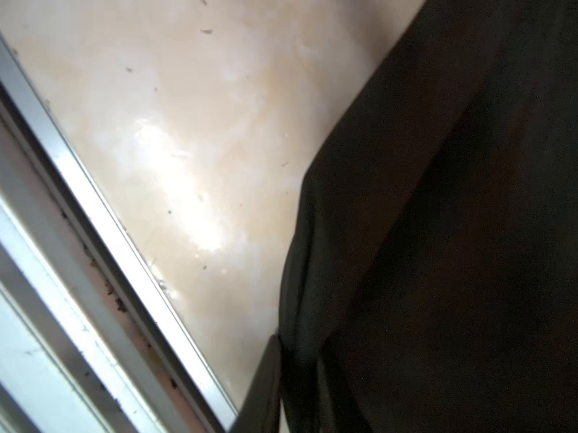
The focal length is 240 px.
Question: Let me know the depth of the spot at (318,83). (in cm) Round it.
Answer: 8 centimeters

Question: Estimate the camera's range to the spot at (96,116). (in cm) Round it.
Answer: 8 centimeters

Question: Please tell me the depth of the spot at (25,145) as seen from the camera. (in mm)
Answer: 82 millimeters

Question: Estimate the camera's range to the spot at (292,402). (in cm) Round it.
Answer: 8 centimeters

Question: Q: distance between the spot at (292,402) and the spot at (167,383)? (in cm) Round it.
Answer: 5 centimeters

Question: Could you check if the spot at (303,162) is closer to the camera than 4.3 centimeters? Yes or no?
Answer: no

